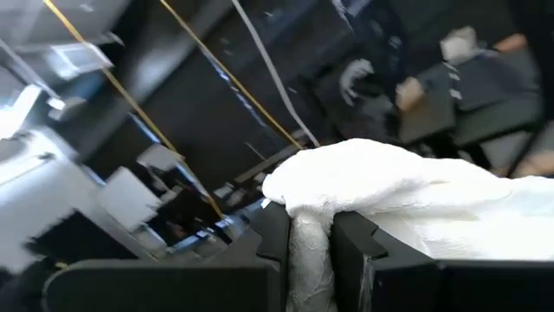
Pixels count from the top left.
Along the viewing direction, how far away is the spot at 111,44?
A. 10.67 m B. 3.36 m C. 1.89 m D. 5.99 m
B
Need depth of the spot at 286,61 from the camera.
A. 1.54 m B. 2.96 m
B
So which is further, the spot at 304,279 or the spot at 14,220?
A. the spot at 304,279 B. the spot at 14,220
B
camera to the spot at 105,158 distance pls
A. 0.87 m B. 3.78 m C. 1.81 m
B
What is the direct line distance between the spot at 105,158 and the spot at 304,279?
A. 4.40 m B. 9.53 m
A
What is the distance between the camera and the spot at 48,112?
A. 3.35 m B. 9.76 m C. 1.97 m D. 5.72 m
A
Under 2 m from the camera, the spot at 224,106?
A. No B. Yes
A
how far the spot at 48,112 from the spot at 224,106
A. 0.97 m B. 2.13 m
B
